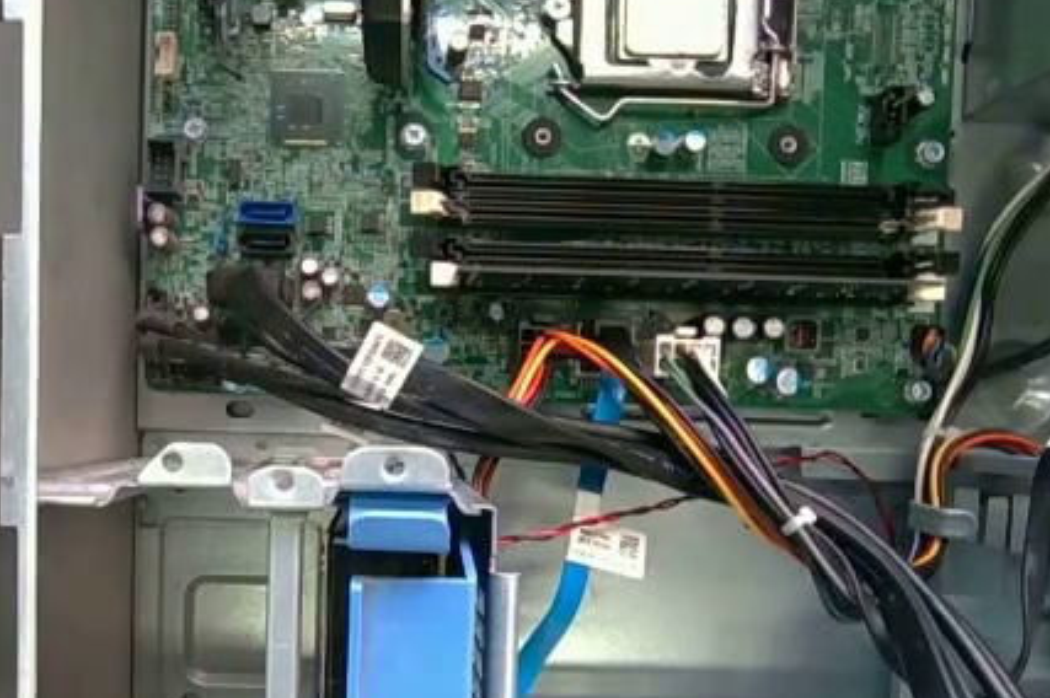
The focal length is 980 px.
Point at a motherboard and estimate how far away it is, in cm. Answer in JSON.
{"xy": [633, 106], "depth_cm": 29.1}
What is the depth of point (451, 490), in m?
0.159
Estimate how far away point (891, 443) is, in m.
0.306
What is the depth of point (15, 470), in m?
0.148
